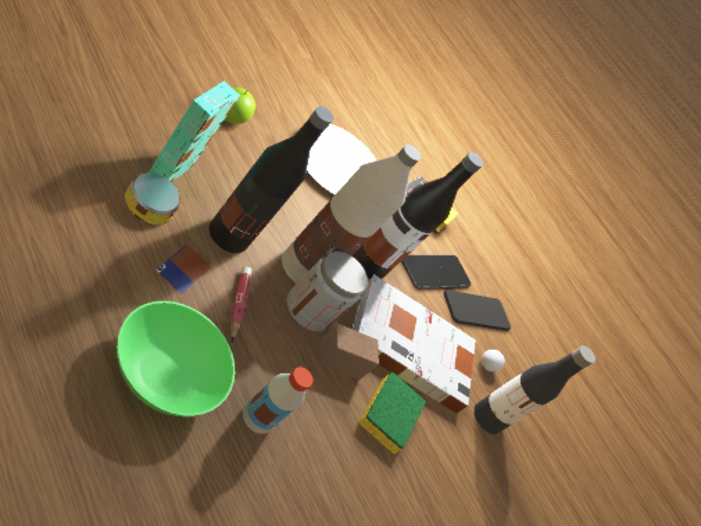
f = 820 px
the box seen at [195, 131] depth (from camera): 1.25 m
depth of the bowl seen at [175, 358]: 1.15 m
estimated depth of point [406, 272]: 1.57 m
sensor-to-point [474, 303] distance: 1.62 m
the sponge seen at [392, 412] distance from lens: 1.31 m
